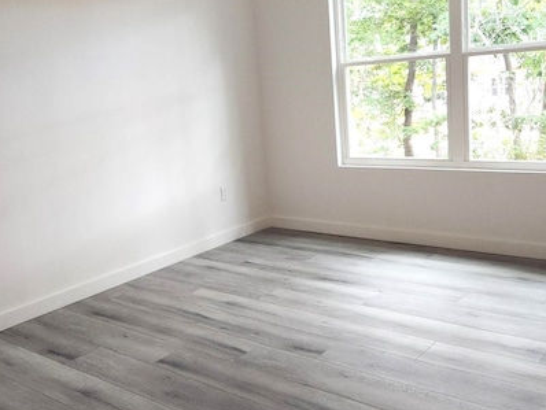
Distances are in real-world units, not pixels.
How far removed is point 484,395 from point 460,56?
242 centimetres

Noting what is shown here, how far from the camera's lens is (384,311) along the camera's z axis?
343 centimetres

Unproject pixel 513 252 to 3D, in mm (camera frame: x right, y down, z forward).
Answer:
(1511, 300, 4256)

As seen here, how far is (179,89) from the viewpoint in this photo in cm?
444

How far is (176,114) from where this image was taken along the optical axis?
443 cm

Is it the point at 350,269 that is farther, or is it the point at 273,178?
the point at 273,178

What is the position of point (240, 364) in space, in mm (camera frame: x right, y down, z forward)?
(-147, 712, 2904)

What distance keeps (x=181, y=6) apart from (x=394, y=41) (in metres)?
1.50

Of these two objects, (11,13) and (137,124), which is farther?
(137,124)

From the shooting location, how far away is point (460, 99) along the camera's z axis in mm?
4314

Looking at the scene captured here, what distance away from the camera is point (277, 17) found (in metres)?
4.93

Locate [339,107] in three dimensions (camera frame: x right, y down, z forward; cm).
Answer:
(49, -73, 485)

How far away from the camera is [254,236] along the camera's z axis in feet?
16.7

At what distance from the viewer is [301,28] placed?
482 centimetres

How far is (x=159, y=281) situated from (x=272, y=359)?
4.62ft

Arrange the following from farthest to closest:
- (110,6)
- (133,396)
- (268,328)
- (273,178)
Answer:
(273,178) > (110,6) > (268,328) > (133,396)

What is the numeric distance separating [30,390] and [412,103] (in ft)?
10.2

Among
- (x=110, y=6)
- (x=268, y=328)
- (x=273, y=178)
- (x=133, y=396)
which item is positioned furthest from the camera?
(x=273, y=178)

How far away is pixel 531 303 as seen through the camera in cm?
344

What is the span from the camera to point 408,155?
4664 mm

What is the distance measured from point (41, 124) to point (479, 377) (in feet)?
8.47

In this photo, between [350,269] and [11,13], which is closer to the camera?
[11,13]

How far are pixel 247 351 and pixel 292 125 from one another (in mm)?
2428
